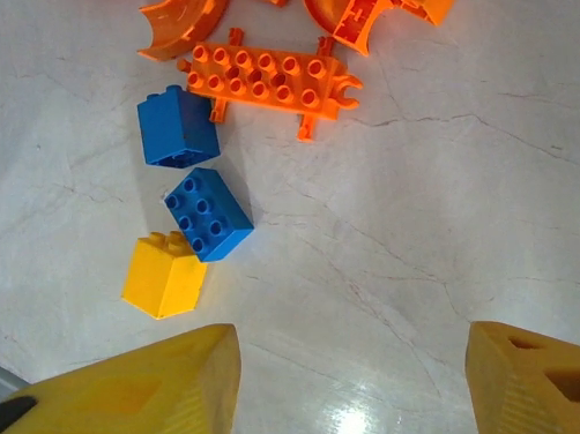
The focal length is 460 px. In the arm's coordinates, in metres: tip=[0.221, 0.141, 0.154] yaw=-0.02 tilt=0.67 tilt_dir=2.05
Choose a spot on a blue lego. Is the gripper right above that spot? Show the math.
Blue lego: at (179, 134)
Spot straight below the gripper: (453, 277)
Offset right in the image ≈ -0.147 m
Offset up in the image ≈ 0.080 m
Image right, in the arm's axes = (cos(yaw), sin(yaw)) = (cos(-0.02), sin(-0.02)) = (1.000, -0.020)
Image up, in the arm's axes = (-sin(yaw), cos(yaw)) = (0.020, 1.000)
Move = offset right * image right + offset up * image up = -0.147 * (1.000, -0.020) + 0.080 * (0.020, 1.000) = (-0.145, 0.083) m
New position = tip + move = (0.221, 0.141) + (-0.145, 0.083) = (0.076, 0.224) m
Distance to move = sqrt((-0.145)^2 + 0.083^2) = 0.167 m
Lined up (within 0.02 m)? 0.167 >= 0.02, so no
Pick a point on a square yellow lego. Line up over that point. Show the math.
Square yellow lego: at (163, 284)
Spot straight below the gripper: (453, 277)
Offset right in the image ≈ -0.158 m
Offset up in the image ≈ -0.005 m
Image right, in the arm's axes = (cos(yaw), sin(yaw)) = (cos(-0.02), sin(-0.02)) = (1.000, -0.020)
Image up, in the arm's axes = (-sin(yaw), cos(yaw)) = (0.020, 1.000)
Move = offset right * image right + offset up * image up = -0.158 * (1.000, -0.020) + (-0.005) * (0.020, 1.000) = (-0.158, -0.002) m
New position = tip + move = (0.221, 0.141) + (-0.158, -0.002) = (0.063, 0.139) m
Distance to move = sqrt((-0.158)^2 + (-0.002)^2) = 0.158 m
Lined up to begin with (within 0.02 m)? 0.158 >= 0.02, so no
